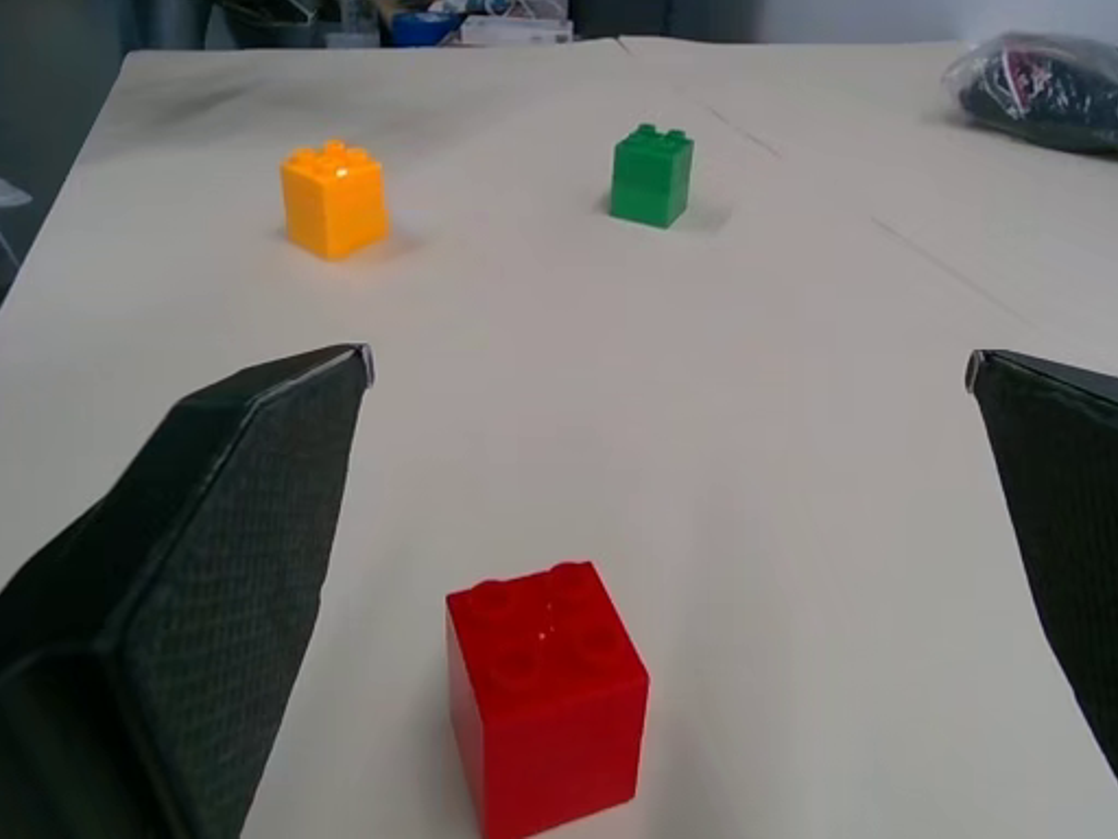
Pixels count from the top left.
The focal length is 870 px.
> Ranking the red cube at (549, 676) and the yellow-orange cube at (335, 206) by distance from the camera, which comes out farther? Return JSON.
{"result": "yellow-orange cube"}
> Width of the yellow-orange cube at (335, 206) please. (Unit: centimeters) Round it. Return JSON.
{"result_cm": 4}
> Tell me the distance from the viewpoint to the green cube at (651, 188). (Unit: centimeters) Round it. Return JSON.
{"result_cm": 42}
> Is the width of the green cube at (651, 188) above 8cm? Return JSON.
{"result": false}
